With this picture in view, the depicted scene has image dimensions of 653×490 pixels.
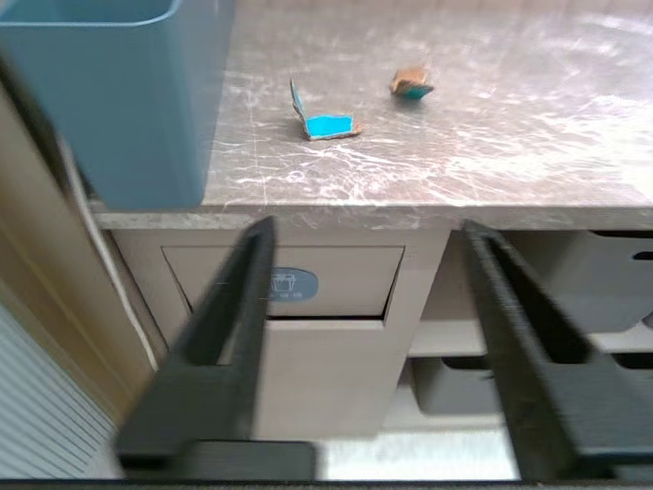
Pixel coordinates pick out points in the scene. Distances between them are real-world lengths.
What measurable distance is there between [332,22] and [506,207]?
0.453 metres

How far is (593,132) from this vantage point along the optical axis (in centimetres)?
53.6

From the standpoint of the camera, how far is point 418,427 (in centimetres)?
112.1

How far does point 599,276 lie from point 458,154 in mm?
354

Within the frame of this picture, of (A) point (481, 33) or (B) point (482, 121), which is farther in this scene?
(A) point (481, 33)

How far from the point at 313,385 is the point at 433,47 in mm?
631

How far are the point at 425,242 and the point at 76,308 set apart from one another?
42.8 cm

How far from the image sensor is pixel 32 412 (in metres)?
0.510

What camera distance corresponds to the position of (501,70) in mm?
631

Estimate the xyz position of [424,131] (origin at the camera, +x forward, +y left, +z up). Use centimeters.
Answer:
(52.8, -11.5, 13.5)

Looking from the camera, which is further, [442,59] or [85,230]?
[442,59]

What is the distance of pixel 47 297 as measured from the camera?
0.496 metres

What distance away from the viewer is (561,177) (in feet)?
1.573

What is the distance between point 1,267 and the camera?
0.424 meters

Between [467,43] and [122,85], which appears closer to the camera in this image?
[122,85]

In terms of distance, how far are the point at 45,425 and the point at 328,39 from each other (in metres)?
0.645

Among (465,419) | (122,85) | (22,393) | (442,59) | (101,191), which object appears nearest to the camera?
(122,85)

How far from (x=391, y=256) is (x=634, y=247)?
351 millimetres

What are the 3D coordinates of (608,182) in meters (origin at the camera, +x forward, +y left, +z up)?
(0.477, -0.305, 0.068)

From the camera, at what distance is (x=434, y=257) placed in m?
0.567

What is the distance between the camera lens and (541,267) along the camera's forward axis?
0.725 meters

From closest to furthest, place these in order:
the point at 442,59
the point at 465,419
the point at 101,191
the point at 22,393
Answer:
the point at 101,191, the point at 22,393, the point at 442,59, the point at 465,419

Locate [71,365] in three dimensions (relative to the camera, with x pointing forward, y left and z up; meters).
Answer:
(0.565, 0.324, -0.153)
